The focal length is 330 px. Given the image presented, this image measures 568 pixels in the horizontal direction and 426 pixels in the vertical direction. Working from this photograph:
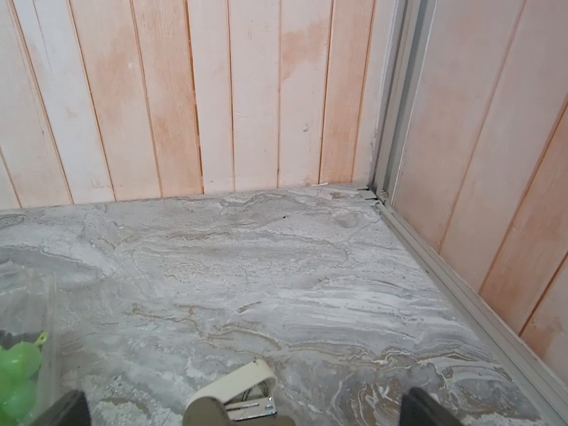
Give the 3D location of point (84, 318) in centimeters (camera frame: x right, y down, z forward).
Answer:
(-18.3, 9.0, 27.5)

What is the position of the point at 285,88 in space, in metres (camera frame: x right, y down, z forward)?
(-0.001, -0.160, 0.457)

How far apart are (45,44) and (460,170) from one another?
52.3 centimetres

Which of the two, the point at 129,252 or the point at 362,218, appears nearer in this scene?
the point at 129,252

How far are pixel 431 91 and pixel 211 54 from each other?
28.9 centimetres

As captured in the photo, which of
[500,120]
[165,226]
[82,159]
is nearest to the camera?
[500,120]

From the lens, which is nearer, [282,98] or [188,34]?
[188,34]

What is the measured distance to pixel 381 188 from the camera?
52.3 centimetres

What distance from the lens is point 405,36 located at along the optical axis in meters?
0.45

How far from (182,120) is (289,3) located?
0.643 ft

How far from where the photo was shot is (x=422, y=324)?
0.938ft

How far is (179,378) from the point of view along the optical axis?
0.23 m

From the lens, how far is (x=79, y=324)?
26.9 cm

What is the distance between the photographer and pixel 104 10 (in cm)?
37.8

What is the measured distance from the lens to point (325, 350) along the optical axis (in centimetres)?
25.9

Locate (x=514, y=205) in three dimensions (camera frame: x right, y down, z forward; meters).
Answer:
(0.215, -0.006, 0.337)

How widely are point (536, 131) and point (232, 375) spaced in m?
0.32

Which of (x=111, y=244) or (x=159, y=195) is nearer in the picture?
(x=111, y=244)

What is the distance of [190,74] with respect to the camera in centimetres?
42.8

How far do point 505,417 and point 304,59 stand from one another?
401 millimetres

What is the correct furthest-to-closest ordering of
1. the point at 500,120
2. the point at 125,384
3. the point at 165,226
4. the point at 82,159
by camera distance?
the point at 82,159
the point at 165,226
the point at 500,120
the point at 125,384

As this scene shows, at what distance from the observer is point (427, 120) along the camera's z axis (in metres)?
0.46

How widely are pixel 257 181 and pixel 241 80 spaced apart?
0.14 m
